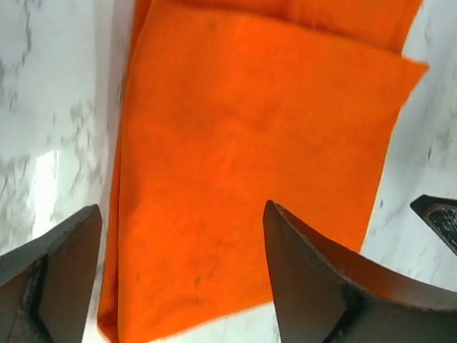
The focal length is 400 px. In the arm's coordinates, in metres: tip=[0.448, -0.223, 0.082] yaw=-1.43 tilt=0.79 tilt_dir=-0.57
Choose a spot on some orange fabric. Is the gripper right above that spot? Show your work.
Orange fabric: pixel (250, 110)
Spot straight below the gripper: (115, 171)
Gap right in the picture ≈ 0.082 m
Gap up in the picture ≈ 0.022 m
Picture right, in the arm's axes = (cos(yaw), sin(yaw)) = (cos(-1.43), sin(-1.43)) = (0.140, -0.990)
Picture up, in the arm's axes = (-sin(yaw), cos(yaw)) = (0.990, 0.140)
Move = gap right * picture right + gap up * picture up = 0.082 * (0.140, -0.990) + 0.022 * (0.990, 0.140) = (0.033, -0.078) m
Target = tip + move = (0.448, -0.223) + (0.033, -0.078) = (0.481, -0.301) m
Distance to move = sqrt(0.033^2 + (-0.078)^2) = 0.085 m
Lined up (within 0.02 m)? 0.085 >= 0.02, so no
